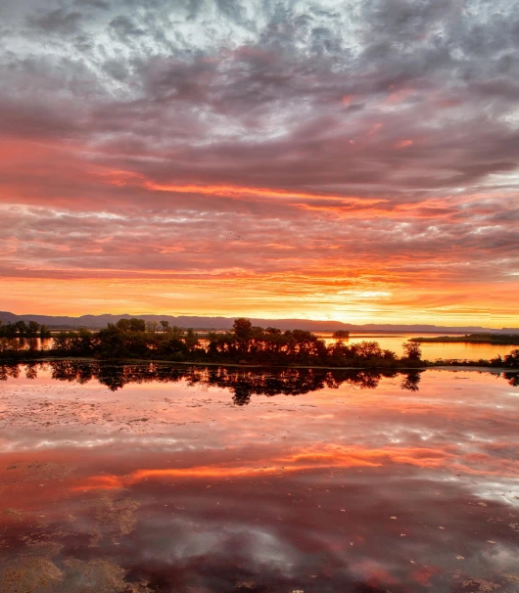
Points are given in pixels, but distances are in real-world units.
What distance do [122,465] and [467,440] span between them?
21.3 meters

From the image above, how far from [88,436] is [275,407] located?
16959 mm

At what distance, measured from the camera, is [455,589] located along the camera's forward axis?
1336cm

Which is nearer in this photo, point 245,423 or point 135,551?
point 135,551

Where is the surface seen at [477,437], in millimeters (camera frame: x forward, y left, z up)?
(31452, -14250, -9328)

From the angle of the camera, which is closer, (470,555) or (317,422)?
(470,555)

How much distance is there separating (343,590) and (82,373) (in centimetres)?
6049

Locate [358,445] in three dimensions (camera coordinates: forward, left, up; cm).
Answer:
(2867, -596, -903)

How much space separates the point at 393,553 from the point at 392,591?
2.32 metres

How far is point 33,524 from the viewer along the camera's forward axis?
16885mm

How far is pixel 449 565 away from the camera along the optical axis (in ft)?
48.4

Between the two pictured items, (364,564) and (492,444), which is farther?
(492,444)

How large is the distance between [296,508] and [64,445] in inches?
600

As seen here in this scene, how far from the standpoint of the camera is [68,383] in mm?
55709

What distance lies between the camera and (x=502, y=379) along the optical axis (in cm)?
6972

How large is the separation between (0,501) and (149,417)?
55.9 ft

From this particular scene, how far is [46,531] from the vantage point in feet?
53.3

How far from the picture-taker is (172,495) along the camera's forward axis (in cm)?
1990

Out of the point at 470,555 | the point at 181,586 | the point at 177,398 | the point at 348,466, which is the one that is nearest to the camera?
the point at 181,586

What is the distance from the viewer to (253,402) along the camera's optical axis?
144ft

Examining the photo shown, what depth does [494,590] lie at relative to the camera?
13.4 meters

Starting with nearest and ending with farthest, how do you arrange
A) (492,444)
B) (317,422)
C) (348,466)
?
(348,466)
(492,444)
(317,422)

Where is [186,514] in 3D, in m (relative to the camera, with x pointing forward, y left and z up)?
(18.00, 2.79, -8.36)
